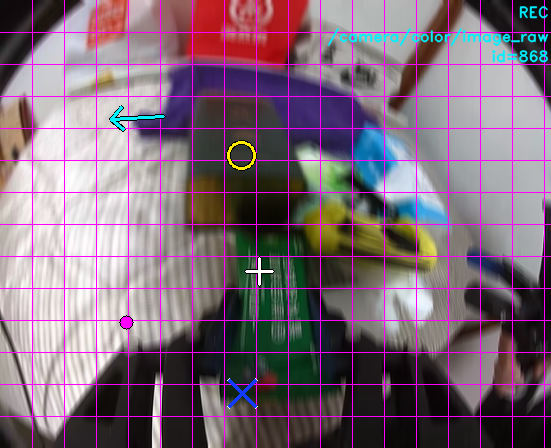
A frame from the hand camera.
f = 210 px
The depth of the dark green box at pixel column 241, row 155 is one hundred twenty-two millimetres.
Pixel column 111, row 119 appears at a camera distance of one hundred eighty-nine millimetres.
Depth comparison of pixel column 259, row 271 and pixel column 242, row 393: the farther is pixel column 259, row 271.
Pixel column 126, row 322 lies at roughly one hundred ten millimetres from the camera.
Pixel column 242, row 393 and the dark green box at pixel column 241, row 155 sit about one hundred twenty-nine millimetres from each other.
